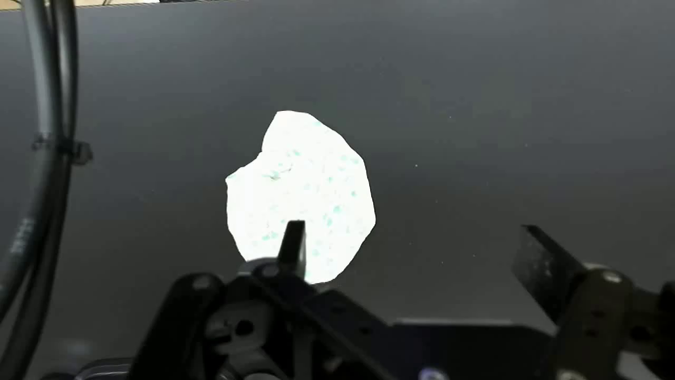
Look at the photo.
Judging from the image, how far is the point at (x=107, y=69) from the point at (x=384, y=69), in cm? 34.2
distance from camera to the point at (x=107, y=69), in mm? 479
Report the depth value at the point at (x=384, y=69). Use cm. 48.2
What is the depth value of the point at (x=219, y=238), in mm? 551
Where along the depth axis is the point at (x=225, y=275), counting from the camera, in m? 0.570
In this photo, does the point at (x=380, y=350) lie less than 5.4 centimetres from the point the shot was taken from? no
